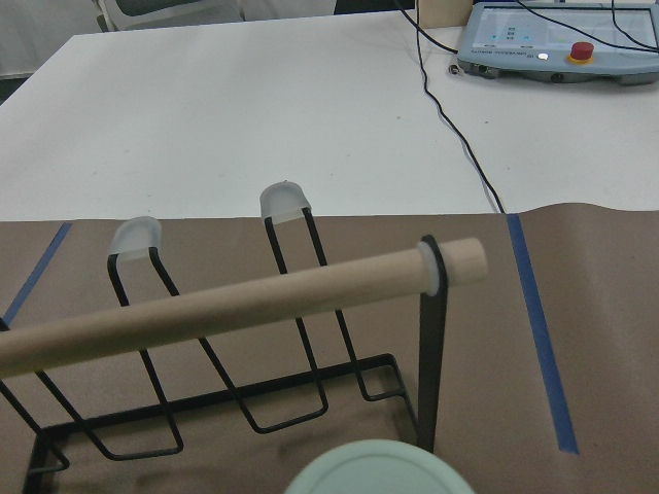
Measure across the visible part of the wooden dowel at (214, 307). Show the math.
Actual size ≈ 1.3 cm
Opposite edges: (211, 289), (220, 332)
Apparent size = √((220 − 211)² + (332 − 289)²) = 44 px
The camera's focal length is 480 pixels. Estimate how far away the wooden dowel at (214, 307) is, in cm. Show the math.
Distance from the camera = focal length × actual size / apparent size = 480 × 1.3 / 44 = 14.2 cm
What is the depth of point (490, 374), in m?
0.306
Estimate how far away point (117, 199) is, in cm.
63.6
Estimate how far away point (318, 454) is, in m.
0.278
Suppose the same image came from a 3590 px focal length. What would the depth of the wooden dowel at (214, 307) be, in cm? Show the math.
Distance from the camera = focal length × actual size / apparent size = 3590 × 1.3 / 44 = 106.1 cm
